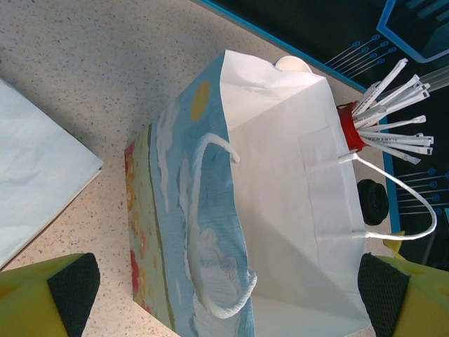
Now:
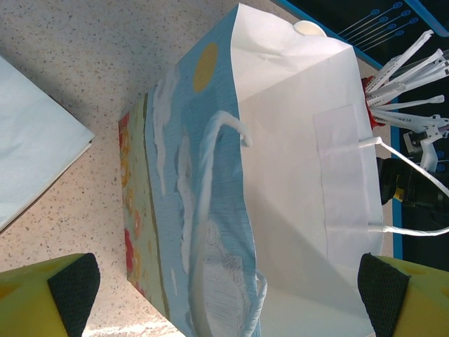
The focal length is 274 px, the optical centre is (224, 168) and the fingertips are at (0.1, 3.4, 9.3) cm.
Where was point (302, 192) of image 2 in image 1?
[293, 207]
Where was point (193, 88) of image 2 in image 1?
[191, 118]
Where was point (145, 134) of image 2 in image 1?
[150, 159]
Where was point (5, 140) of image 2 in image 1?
[25, 169]
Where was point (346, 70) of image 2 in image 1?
[323, 97]
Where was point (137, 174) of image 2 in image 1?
[143, 197]
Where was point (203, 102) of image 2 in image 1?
[199, 128]
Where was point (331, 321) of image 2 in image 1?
[326, 326]
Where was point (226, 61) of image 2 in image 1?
[217, 95]
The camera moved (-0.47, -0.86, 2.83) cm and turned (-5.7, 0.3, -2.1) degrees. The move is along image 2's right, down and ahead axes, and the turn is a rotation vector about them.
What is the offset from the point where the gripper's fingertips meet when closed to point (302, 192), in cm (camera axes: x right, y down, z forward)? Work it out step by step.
Match in image 1: (293, 207)
Lens distortion: small
Without the rotation = (293, 207) rotated by (5.7, -0.3, 2.1) degrees = (290, 182)
Parallax in x = 290 - 302 = -12 px
Pixels from centre = 290 - 224 = 66 px
Depth = (focal length * move right - pixels from centre * move ahead) / parallax = (274 * (-0.47) - 66 * 2.83) / (-12) = (-128.78 - 186.78) / (-12) = -315.56 / (-12) = 26.3 cm
Right of the camera = (x - centre x) * depth / focal length = (302 - 224) * 26.3 / 274 = 7.5 cm
Down from the camera = (y - centre y) * depth / focal length = (192 - 168) * 26.3 / 274 = 2.3 cm
From the fingertips = (right, down, depth) - fingertips = (7.5, 2.3, 26.3) - (0.1, 3.4, 9.3) = (7.4, -1.1, 17.0) cm
Is that point where the fingertips would close? no
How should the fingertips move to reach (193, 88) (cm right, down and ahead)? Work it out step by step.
Match in image 1: (191, 118)
Lens distortion: small
Without the rotation = (191, 118) rotated by (5.7, -0.3, 2.1) degrees = (191, 88)
Parallax in x = 191 - 193 = -2 px, too small to triangulate
Depth ~ 17.2 cm
Right of the camera = (x - centre x) * depth / focal length = (193 - 224) * 17.2 / 274 = -1.9 cm
Down from the camera = (y - centre y) * depth / focal length = (88 - 168) * 17.2 / 274 = -5.0 cm
From the fingertips = (right, down, depth) - fingertips = (-1.9, -5.0, 17.2) - (0.1, 3.4, 9.3) = (-2.0, -8.4, 7.9) cm
Is that point where the fingertips would close? no
